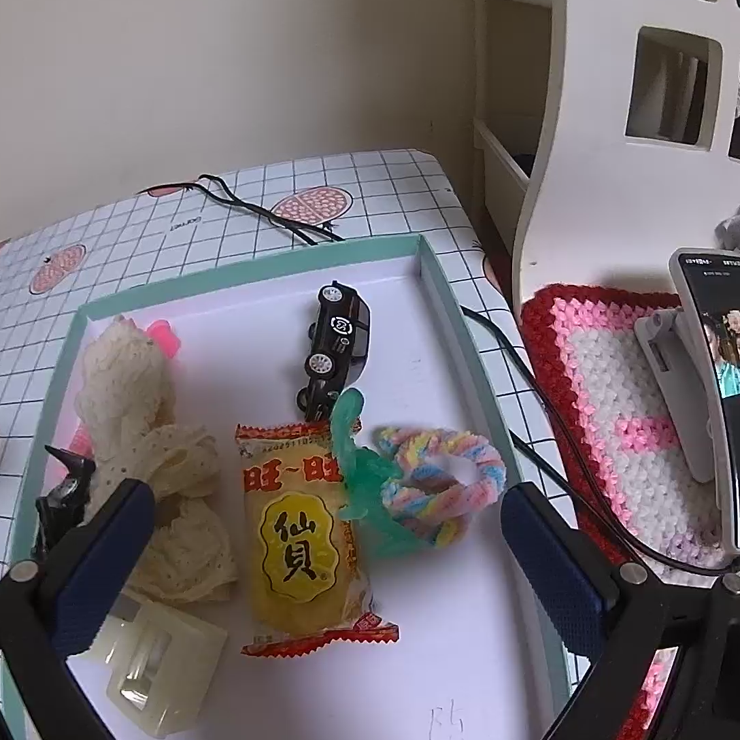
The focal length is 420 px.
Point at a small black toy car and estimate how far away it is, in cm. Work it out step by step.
Position in the image: (337, 337)
Endpoints: (310, 349), (366, 359)
Size in the image = sqrt((366 - 310)^2 + (359 - 349)^2) = 57 px
Real size ≈ 2.6 cm
Depth = focal length * real size / size in the image = 420 * 2.6 / 57 = 19.2 cm
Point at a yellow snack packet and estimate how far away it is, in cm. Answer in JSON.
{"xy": [311, 588], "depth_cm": 13.0}
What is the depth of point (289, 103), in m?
0.408
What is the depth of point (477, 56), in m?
0.342
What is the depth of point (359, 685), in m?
0.126
